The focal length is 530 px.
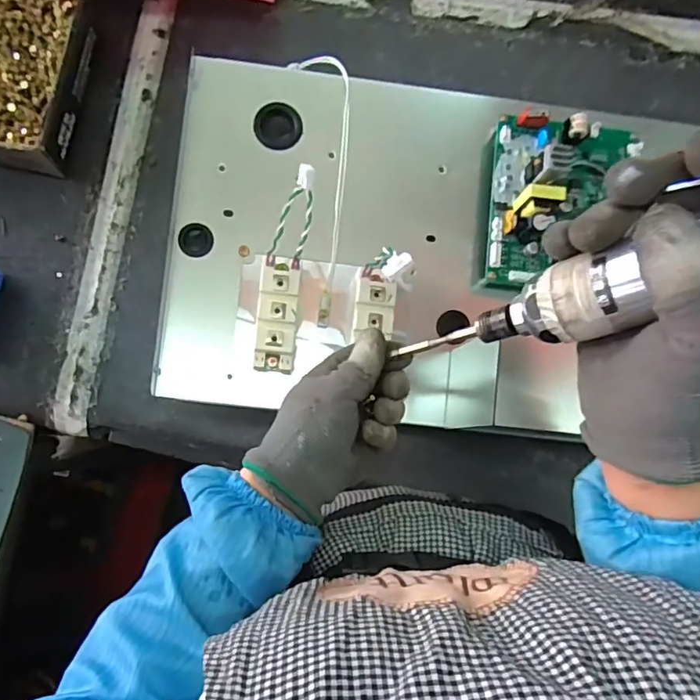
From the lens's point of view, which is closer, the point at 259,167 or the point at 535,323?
the point at 535,323

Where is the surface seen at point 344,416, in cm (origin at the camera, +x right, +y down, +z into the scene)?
(-0.5, 4.7, 35.9)

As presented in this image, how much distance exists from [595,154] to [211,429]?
43.6 centimetres

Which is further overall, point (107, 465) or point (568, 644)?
point (107, 465)

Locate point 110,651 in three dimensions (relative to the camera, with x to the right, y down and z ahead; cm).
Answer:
(-14.5, 18.2, 29.0)

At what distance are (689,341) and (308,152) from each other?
0.370 meters

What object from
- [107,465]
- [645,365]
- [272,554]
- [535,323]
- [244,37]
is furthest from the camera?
[107,465]

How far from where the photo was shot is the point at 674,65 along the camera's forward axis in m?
0.611

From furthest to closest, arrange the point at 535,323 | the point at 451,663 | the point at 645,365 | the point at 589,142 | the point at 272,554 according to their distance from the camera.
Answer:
the point at 589,142 > the point at 272,554 > the point at 535,323 > the point at 645,365 > the point at 451,663

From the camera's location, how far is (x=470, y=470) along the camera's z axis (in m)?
0.523

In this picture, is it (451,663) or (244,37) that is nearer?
(451,663)

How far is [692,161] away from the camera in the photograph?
24.6 cm

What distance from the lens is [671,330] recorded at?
23.4 centimetres

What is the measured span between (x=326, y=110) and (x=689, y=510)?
42.5 centimetres

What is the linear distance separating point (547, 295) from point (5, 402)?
534 mm

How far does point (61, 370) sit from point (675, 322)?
1.756 ft

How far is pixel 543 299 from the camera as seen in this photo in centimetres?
27.9

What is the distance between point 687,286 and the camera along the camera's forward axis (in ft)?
0.718

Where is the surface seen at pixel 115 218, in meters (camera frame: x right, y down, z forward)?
(-0.253, -0.137, 0.571)

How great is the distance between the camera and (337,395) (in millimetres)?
355

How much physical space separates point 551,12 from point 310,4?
0.251 m

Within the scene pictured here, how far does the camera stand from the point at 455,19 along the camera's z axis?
61.6cm

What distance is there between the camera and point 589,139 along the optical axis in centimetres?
51.8
